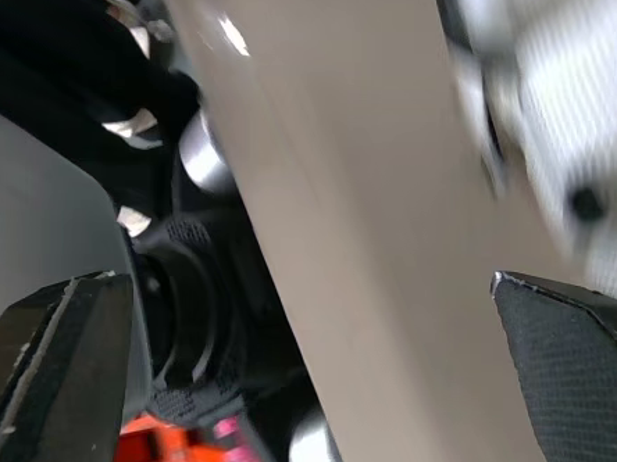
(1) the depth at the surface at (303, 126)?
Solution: 19 cm
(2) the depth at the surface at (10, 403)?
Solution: 6 cm
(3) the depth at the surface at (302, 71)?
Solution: 19 cm
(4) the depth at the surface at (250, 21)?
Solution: 20 cm
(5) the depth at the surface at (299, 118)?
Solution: 19 cm
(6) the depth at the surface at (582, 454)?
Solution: 8 cm
